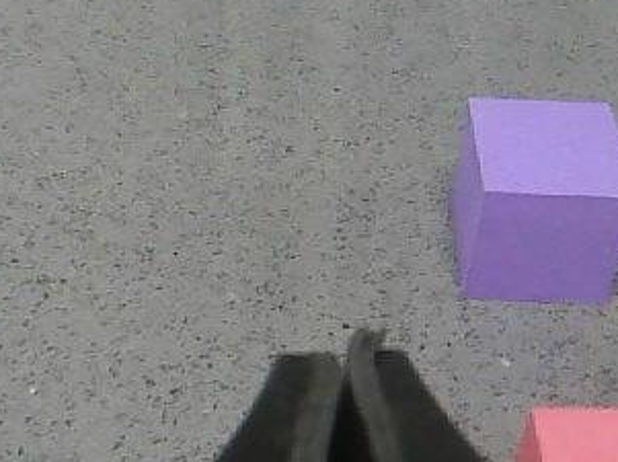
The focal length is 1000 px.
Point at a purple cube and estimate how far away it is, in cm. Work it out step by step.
Position in the image: (549, 191)
Opposite edges: (543, 301), (552, 102)
Size in the image = sqrt((552 - 543)**2 + (301 - 102)**2) = 199 px
True size ~ 8.3 cm
Depth = focal length * true size / size in the image = 1000 * 8.3 / 199 = 41.7 cm
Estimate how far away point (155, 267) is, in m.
0.423
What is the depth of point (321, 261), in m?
0.430
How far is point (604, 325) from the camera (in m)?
0.411
